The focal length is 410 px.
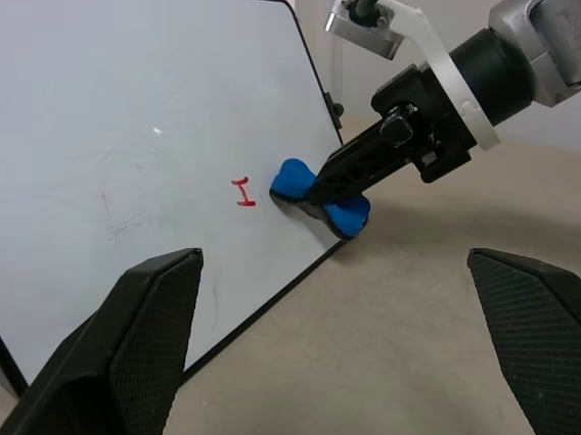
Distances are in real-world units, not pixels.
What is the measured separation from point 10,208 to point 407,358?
0.195 metres

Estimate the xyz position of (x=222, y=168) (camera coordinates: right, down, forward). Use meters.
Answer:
(-0.041, -0.029, 0.244)

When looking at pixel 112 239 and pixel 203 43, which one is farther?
pixel 203 43

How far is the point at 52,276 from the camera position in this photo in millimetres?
164

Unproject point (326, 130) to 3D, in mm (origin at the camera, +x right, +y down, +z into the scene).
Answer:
(30, -72, 334)

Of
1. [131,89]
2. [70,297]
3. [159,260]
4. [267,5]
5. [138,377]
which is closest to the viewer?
[138,377]

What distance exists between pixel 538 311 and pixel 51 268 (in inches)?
6.72

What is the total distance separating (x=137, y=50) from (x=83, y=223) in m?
0.098

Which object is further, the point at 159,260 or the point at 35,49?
the point at 35,49

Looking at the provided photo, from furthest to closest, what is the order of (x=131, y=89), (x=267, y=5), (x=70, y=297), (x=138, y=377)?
(x=267, y=5)
(x=131, y=89)
(x=70, y=297)
(x=138, y=377)

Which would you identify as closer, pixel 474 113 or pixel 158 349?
pixel 158 349

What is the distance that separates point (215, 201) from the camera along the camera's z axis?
0.236 meters

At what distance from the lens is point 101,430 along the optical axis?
60 millimetres

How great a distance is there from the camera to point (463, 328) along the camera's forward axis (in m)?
0.228

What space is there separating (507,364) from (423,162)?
16.3 cm

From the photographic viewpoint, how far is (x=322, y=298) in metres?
0.259

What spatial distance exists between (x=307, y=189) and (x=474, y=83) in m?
0.111

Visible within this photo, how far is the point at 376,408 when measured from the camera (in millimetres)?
182

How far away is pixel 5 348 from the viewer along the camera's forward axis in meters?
0.148

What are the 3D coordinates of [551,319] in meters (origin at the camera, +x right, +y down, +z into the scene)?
(0.047, 0.018, 0.071)

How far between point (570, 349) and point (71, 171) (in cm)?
18.7

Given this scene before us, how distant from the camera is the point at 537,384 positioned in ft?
0.242

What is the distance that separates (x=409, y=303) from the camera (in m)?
0.250
